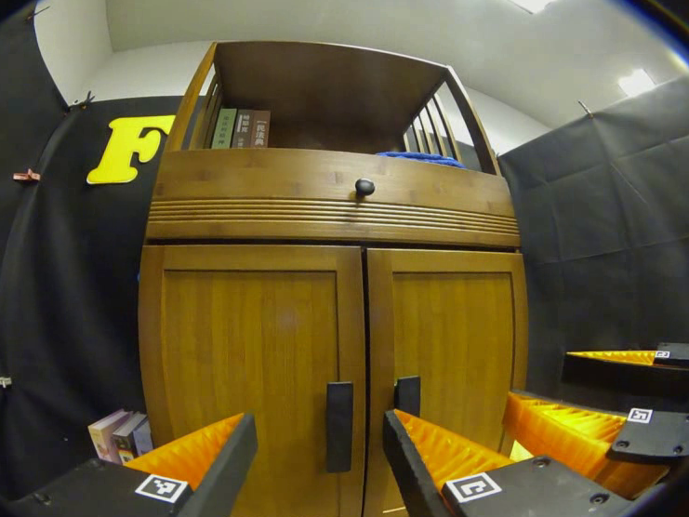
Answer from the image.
Q1. Point to a dark vertical handle, then give the depth in inches.
A1. <338, 426>, 11.3 inches

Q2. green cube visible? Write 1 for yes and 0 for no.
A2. 0

Q3. So how much further back is the spot at pixel <90, 227> than the spot at pixel <488, 275>, then? (in inches) Reply in plain English.
A3. How much farther the spot at pixel <90, 227> is than the spot at pixel <488, 275> from the camera: 8.3 inches.

